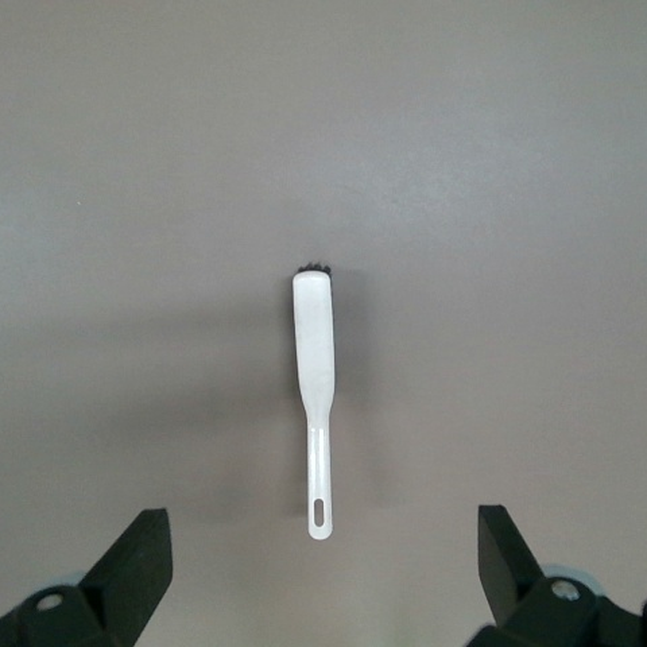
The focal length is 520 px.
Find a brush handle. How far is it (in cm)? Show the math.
Pixel: (318, 432)
Edges: (316, 425), (321, 540)
Span in pixels = √((321 − 316)² + (540 − 425)²) = 115 px
Real span ≈ 12.1 cm
Distance from the camera = focal length × real span / span in pixels = 520 × 12.1 / 115 = 54.7 cm
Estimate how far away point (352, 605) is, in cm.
65.5
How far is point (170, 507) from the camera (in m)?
0.627
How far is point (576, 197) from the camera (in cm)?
57.8
